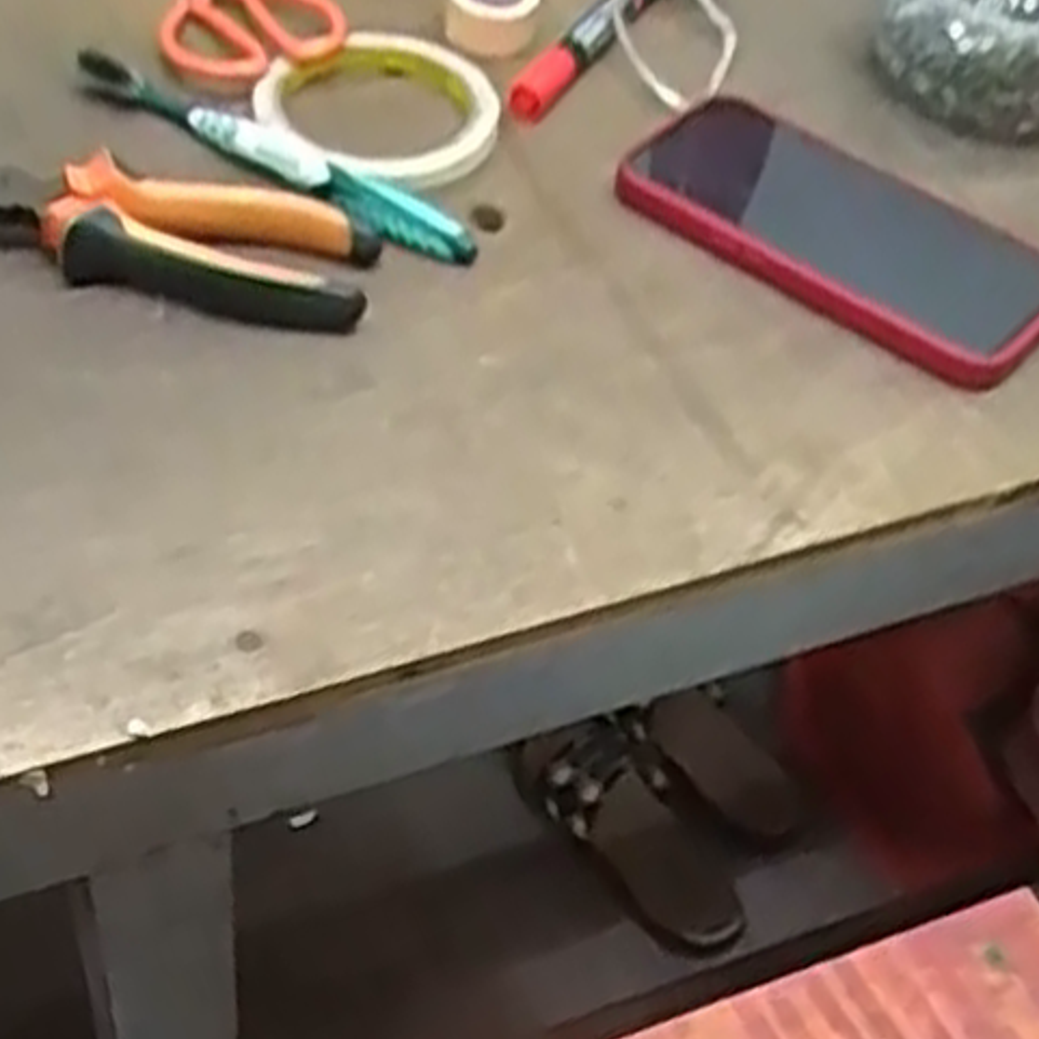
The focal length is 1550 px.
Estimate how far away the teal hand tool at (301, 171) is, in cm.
60.7
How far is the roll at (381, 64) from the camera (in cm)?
62.2
